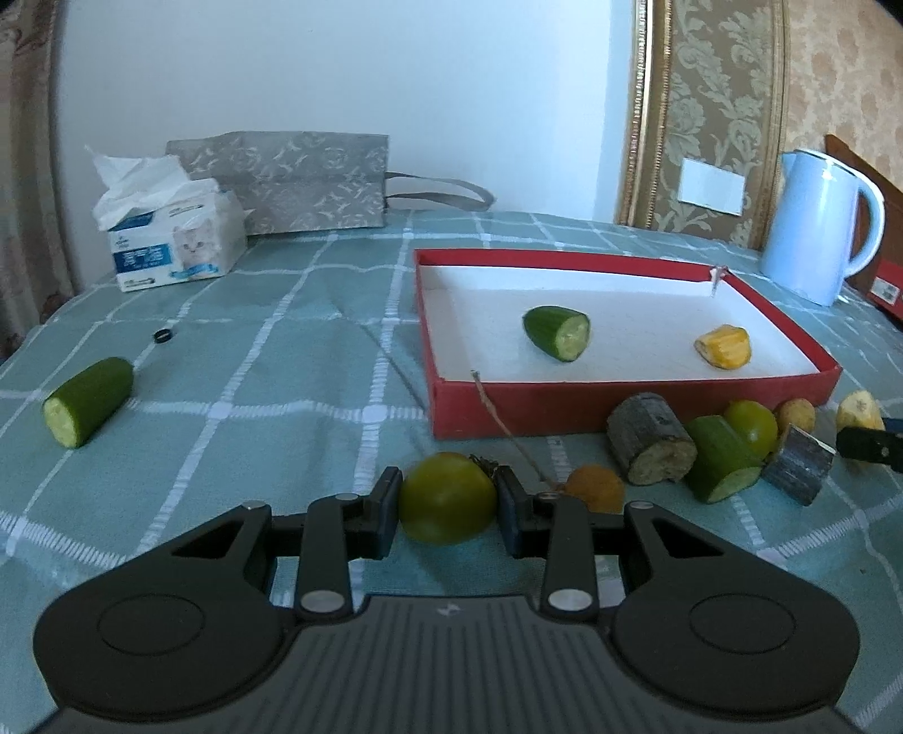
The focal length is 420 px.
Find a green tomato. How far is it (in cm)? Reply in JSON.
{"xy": [446, 500], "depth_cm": 12.8}
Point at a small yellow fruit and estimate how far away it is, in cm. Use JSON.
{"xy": [797, 411], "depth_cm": 19.4}
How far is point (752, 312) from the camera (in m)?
0.33
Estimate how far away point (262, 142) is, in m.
0.41
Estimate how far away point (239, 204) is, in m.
0.39
